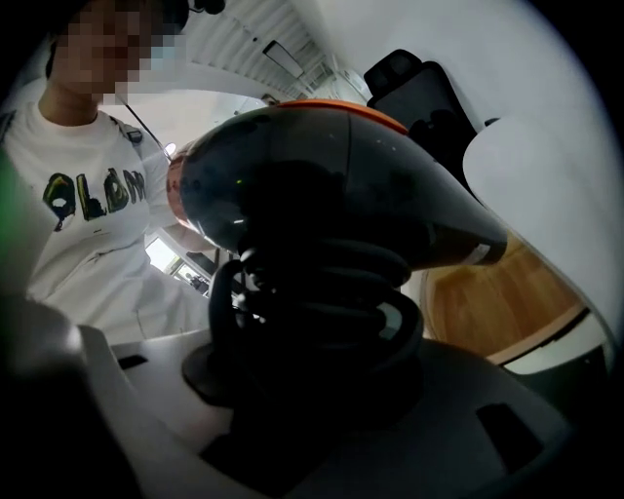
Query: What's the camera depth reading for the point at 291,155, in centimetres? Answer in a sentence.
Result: It's 7.2cm away.
